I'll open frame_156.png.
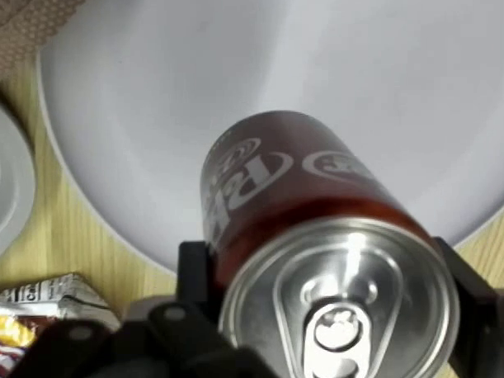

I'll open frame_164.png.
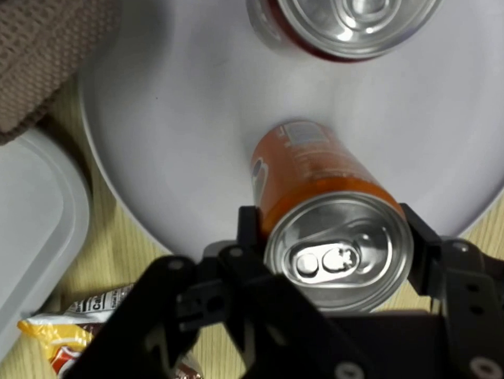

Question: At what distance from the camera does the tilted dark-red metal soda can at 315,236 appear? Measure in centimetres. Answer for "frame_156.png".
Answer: 13.5 cm

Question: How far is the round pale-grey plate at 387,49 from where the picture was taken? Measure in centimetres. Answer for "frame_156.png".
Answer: 30.2 cm

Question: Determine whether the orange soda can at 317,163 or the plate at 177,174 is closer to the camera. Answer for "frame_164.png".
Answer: The orange soda can

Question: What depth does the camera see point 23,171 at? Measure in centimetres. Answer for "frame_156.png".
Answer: 28.9 cm

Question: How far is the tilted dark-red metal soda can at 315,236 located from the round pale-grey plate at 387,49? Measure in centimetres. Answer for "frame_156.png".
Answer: 19.1 cm

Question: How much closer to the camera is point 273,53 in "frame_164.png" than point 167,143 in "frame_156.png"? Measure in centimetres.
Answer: 9.5 cm

